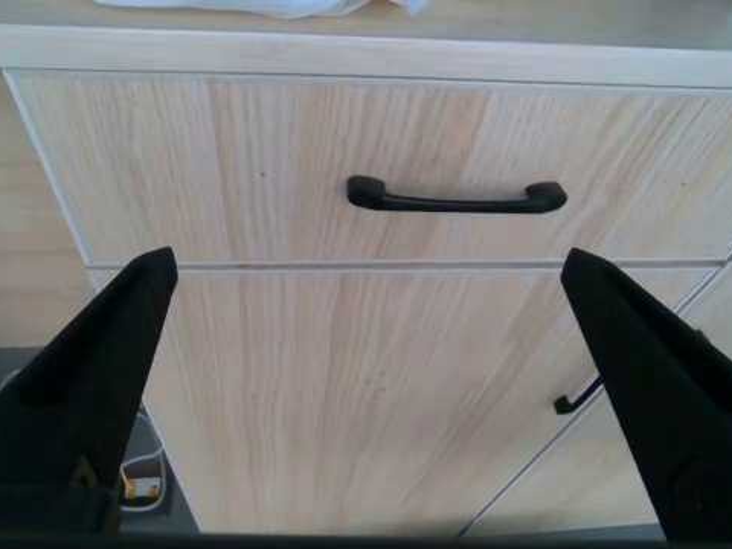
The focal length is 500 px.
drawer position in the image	(456, 194)
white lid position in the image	no white lid in this image
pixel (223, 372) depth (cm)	43.4
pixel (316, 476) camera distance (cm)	61.8
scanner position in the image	no scanner in view
